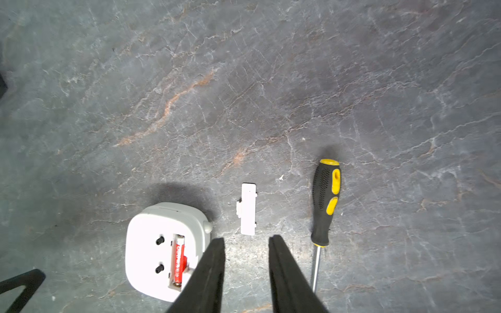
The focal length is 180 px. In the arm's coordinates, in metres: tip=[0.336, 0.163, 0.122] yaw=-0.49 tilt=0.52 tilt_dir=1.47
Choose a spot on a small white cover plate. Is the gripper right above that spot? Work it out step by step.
Small white cover plate: at (248, 208)
Where the gripper would land: (268, 199)
Offset right in the picture ≈ -0.023 m
Offset up in the picture ≈ -0.011 m
Picture right, in the arm's axes = (cos(yaw), sin(yaw)) = (cos(-0.49), sin(-0.49)) = (0.882, -0.471)
Picture up, in the arm's axes = (-sin(yaw), cos(yaw)) = (0.471, 0.882)
Move = offset right × picture right + offset up × picture up = -0.023 × (0.882, -0.471) + (-0.011) × (0.471, 0.882) = (-0.025, 0.001) m
Target = tip + move = (0.336, 0.163) + (-0.025, 0.001) = (0.311, 0.164) m
Length of the move = √((-0.025)² + 0.001²) = 0.025 m
Lined up (within 0.02 m)? 0.025 ≥ 0.02, so no
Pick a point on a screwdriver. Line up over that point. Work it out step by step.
Screwdriver: at (323, 206)
Where the gripper would land: (268, 199)
Offset right in the picture ≈ 0.057 m
Offset up in the picture ≈ 0.002 m
Picture right, in the arm's axes = (cos(yaw), sin(yaw)) = (cos(-0.49), sin(-0.49)) = (0.882, -0.471)
Picture up, in the arm's axes = (-sin(yaw), cos(yaw)) = (0.471, 0.882)
Move = offset right × picture right + offset up × picture up = 0.057 × (0.882, -0.471) + 0.002 × (0.471, 0.882) = (0.051, -0.025) m
Target = tip + move = (0.336, 0.163) + (0.051, -0.025) = (0.387, 0.138) m
Length of the move = √(0.051² + (-0.025)²) = 0.057 m
Lined up to begin with (within 0.02 m)? 0.057 ≥ 0.02, so no
